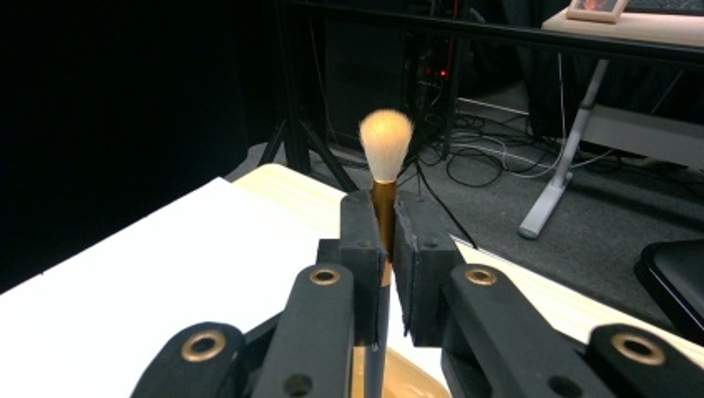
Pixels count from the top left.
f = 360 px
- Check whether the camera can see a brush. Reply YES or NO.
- YES.
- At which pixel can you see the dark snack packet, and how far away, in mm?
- This photo doesn't show any dark snack packet.
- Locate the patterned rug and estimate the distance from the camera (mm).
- I can't find the patterned rug in this picture.
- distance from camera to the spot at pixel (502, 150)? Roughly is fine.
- 1862 millimeters.
